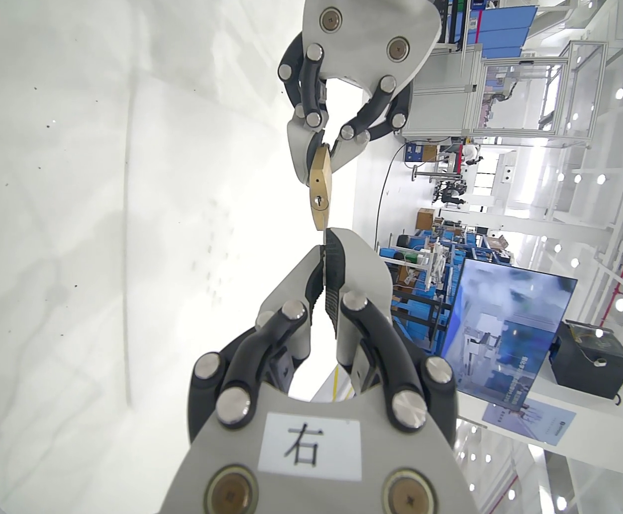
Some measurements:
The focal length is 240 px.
Give me the depth of the spot at [531, 191]. (in m) Use a full sentence.

The spot at [531, 191] is at a depth of 5.38 m.

Between the spot at [416, 182] and the spot at [424, 131], how far is it? (in m) Use a full sentence.

distance from the spot at [424, 131] to the spot at [416, 182] is roughly 2.04 m

Depth check: is the spot at [464, 327] in front of the spot at [522, 171] from the camera's point of view? True or false?

True

Give me the direct distance from the spot at [531, 191] to the spot at [464, 327]. (in m) Use a full sentence.

The distance from the spot at [531, 191] to the spot at [464, 327] is 5.57 m.

How far is the spot at [416, 182] from me, looking through this camera? (in m) Use a full sentence.

Measured from the camera, the spot at [416, 182] is 4.69 m away.

Answer this for the image: the spot at [515, 344] closer to the camera than the spot at [424, 131]? True or false?

True

